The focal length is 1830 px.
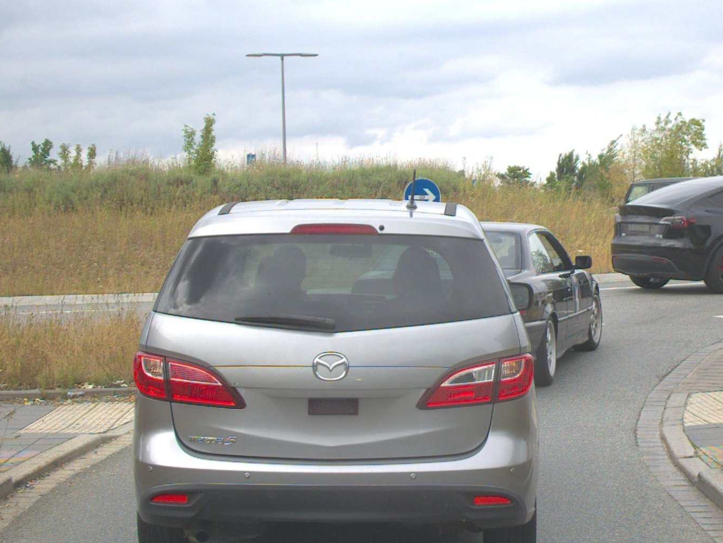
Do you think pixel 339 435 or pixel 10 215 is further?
pixel 10 215

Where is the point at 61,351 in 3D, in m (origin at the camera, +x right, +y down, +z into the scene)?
(-2.64, 0.70, 16.16)

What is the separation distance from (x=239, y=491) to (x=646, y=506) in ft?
10.3

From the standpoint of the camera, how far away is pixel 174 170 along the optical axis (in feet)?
114

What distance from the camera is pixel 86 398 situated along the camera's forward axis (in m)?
14.6

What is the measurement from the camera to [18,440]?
39.7ft

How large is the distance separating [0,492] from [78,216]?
24.0 metres

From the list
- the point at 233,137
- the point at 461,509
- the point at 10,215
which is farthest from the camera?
the point at 233,137

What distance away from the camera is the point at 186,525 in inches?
287

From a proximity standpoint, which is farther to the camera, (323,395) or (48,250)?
(48,250)

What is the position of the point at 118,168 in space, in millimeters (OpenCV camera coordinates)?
(-4597, -1923, 34677)

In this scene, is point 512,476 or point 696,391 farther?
point 696,391

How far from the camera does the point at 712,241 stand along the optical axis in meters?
24.5

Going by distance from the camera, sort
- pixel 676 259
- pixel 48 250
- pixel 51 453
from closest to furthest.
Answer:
1. pixel 51 453
2. pixel 676 259
3. pixel 48 250

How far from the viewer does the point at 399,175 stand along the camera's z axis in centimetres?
3568

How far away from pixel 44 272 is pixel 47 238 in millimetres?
3734

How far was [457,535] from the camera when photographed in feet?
25.3

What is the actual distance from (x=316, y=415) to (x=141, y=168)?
1080 inches

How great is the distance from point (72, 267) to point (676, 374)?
13.0 metres

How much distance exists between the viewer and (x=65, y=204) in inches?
1350

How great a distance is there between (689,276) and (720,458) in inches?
542

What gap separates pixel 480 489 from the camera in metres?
7.23

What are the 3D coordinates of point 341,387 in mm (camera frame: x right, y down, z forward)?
(-84, 473, 7520)
